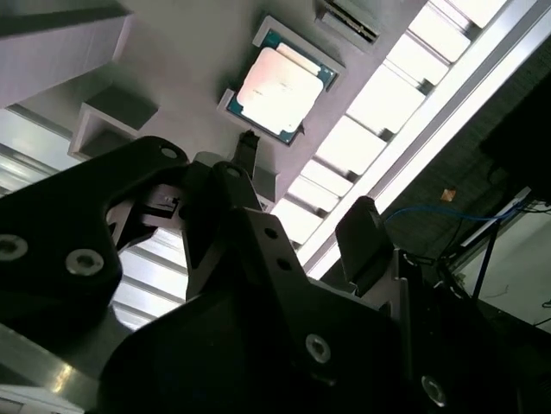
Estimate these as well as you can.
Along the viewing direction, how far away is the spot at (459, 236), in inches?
51.2 in
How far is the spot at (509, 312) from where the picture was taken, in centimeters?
137.3 cm
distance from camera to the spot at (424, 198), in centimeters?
122.5 cm
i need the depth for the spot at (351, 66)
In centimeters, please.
21.1 cm
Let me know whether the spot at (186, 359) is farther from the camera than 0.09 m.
No
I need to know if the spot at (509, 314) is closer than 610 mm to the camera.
No
